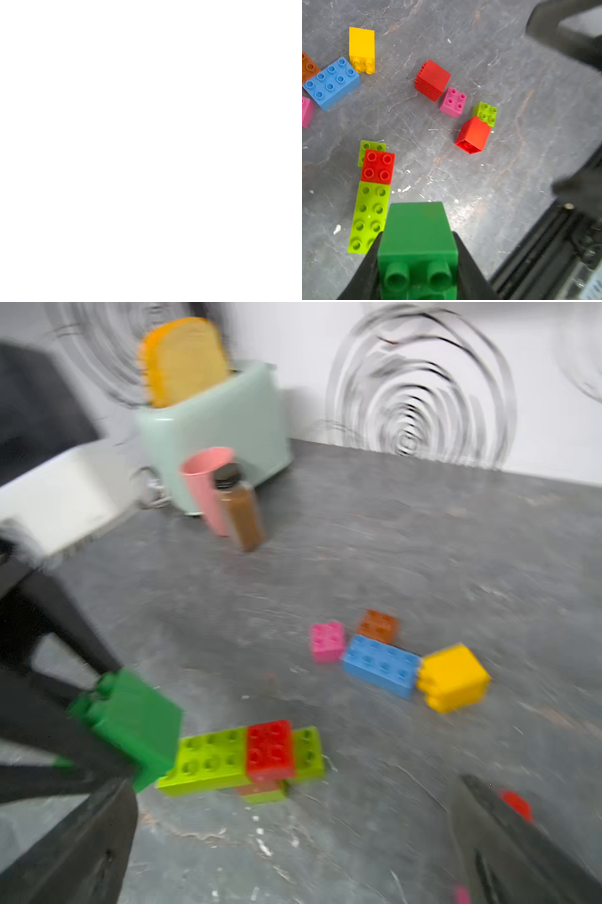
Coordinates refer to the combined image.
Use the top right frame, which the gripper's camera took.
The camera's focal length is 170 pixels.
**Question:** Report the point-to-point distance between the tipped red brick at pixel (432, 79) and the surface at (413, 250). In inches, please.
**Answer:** 8.6 inches

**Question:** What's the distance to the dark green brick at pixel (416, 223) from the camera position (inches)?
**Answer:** 3.2 inches

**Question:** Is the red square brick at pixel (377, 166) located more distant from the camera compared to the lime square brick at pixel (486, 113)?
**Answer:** No

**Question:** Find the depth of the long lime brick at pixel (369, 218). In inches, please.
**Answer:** 6.0 inches

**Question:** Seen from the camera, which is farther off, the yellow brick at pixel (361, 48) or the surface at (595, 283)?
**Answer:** The surface at (595, 283)

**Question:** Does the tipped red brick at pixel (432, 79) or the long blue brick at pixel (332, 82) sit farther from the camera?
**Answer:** The tipped red brick

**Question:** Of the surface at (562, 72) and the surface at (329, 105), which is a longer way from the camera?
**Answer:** The surface at (562, 72)

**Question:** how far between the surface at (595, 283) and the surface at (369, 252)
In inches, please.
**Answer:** 16.6 inches

